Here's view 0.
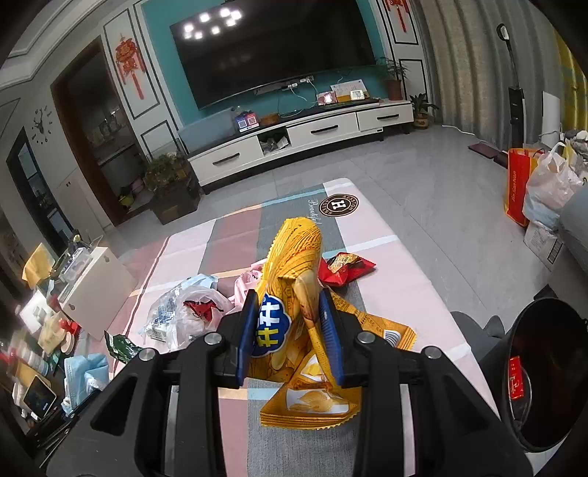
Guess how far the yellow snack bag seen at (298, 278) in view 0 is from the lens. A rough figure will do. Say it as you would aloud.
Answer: Eleven centimetres.
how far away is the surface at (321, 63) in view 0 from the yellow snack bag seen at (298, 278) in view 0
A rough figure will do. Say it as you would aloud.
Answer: Two hundred fifteen centimetres.
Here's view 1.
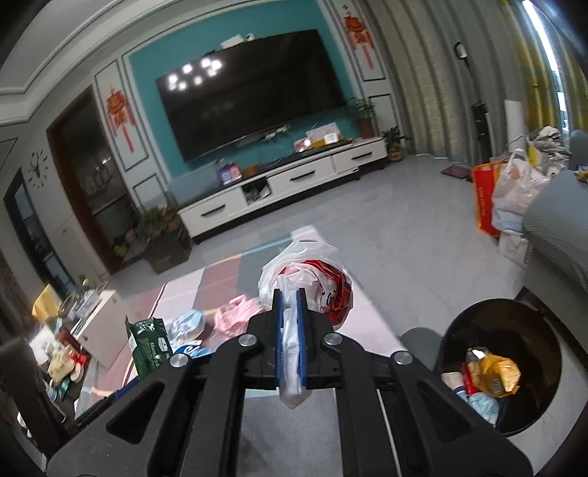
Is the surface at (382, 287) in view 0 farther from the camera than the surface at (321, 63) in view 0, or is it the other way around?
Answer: The surface at (321, 63) in view 0.
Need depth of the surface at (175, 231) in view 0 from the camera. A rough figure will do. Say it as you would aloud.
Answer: One hundred fifty-six centimetres.
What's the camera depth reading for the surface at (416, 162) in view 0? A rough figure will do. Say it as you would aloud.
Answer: One hundred thirty-seven centimetres.
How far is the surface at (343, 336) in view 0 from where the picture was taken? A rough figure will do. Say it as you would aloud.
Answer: Eight centimetres.
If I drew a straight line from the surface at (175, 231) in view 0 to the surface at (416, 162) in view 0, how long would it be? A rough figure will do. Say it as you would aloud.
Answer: One hundred eighty-four centimetres.
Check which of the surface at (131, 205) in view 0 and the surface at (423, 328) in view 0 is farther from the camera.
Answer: The surface at (131, 205) in view 0.
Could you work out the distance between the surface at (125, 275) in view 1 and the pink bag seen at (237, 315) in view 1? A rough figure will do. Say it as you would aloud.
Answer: Two hundred fifty-eight centimetres.
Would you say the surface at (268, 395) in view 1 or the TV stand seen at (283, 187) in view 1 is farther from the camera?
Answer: The TV stand seen at (283, 187) in view 1.
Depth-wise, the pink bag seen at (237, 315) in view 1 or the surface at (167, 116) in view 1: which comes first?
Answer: The pink bag seen at (237, 315) in view 1.
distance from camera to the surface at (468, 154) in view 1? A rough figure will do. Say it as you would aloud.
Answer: One hundred fifty-four centimetres.
